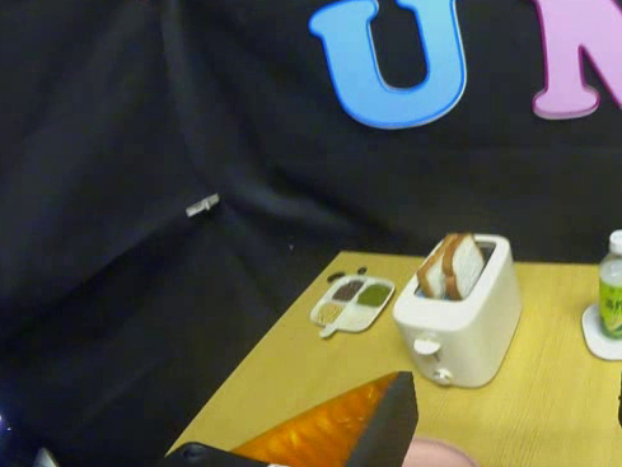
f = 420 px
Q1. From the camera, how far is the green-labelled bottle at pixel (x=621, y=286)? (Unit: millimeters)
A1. 428 millimeters

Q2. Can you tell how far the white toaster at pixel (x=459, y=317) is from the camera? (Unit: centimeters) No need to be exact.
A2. 50 centimeters

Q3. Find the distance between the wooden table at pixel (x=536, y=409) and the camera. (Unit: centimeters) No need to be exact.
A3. 47 centimeters

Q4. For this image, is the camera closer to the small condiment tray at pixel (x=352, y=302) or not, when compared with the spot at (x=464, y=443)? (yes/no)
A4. no

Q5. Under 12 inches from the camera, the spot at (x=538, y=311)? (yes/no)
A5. no

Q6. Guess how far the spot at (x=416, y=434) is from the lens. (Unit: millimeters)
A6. 526 millimeters

